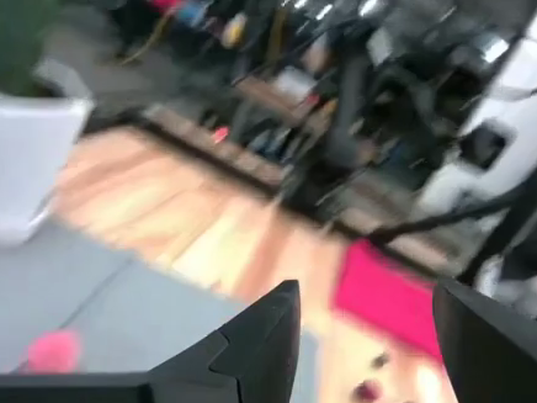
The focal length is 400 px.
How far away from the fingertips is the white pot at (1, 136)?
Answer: 33.0 cm, roughly.
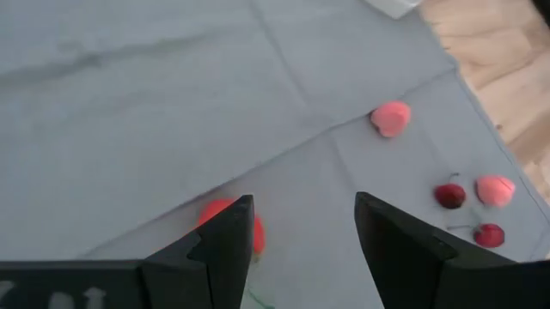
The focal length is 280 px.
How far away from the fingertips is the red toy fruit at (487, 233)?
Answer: 24.5 cm, roughly.
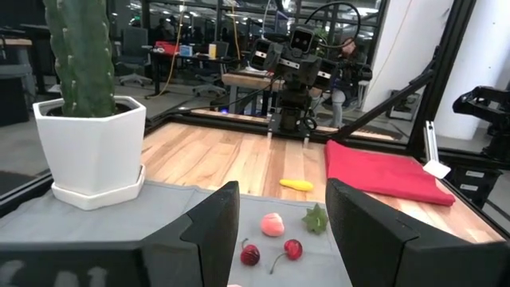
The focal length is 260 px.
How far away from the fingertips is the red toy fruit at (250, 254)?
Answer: 22.5 cm, roughly.
